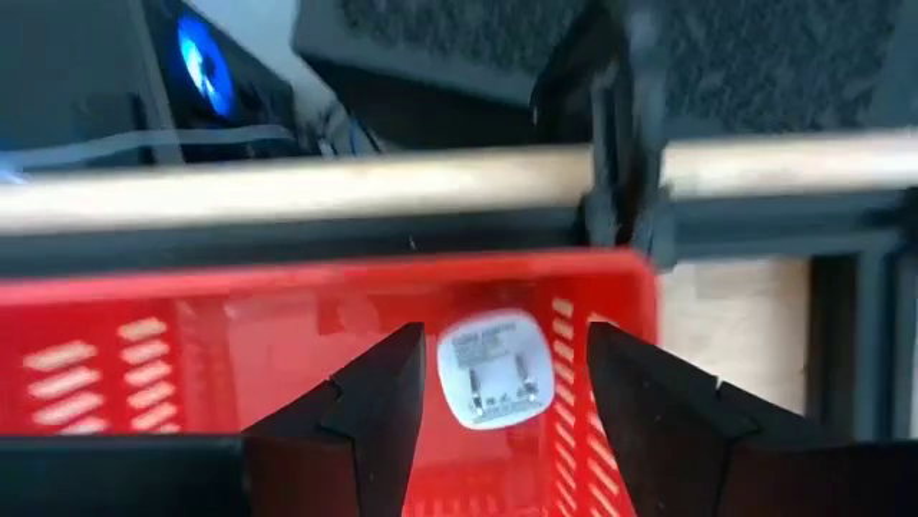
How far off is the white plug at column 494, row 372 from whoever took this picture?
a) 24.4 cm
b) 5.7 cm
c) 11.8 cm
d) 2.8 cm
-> c)
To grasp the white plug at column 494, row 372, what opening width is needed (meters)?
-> 0.029 m.
